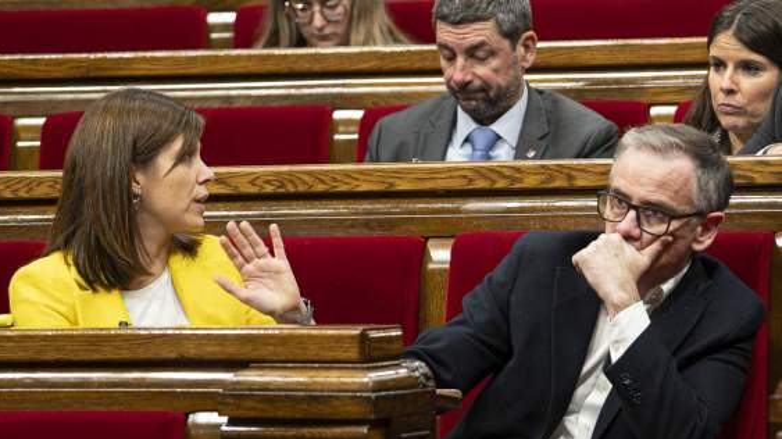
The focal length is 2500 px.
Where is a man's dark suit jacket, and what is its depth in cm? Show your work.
Pixel: (553, 354)
Opposite edges: (406, 354), (745, 371)
Size in the image = sqrt((745 - 406)^2 + (371 - 354)^2) = 339 px
Physical size ≈ 49.5 cm
Distance from the camera = focal length * physical size / size in the image = 2500 * 49.5 / 339 = 365.0 cm
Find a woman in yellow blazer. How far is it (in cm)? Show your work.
Pixel: (149, 234)
Opposite edges: (65, 167), (307, 322)
Size in the image = sqrt((307 - 65)^2 + (322 - 167)^2) = 287 px
Physical size ≈ 46.3 cm
Distance from the camera = focal length * physical size / size in the image = 2500 * 46.3 / 287 = 403.3 cm
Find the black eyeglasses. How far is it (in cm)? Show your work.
Pixel: (643, 214)
Opposite edges: (597, 203), (703, 214)
Size in the image = sqrt((703 - 597)^2 + (214 - 203)^2) = 107 px
Physical size ≈ 15.5 cm
Distance from the camera = focal length * physical size / size in the image = 2500 * 15.5 / 107 = 362.1 cm
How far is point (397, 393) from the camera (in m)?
3.112
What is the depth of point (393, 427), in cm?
310.8
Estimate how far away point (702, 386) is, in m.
3.570
